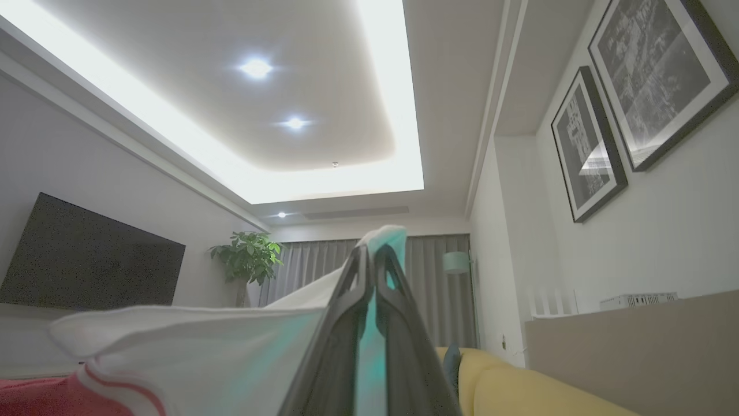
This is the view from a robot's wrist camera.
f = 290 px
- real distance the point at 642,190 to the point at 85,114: 11.4ft
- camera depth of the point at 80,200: 6.8ft
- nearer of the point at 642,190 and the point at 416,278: the point at 642,190
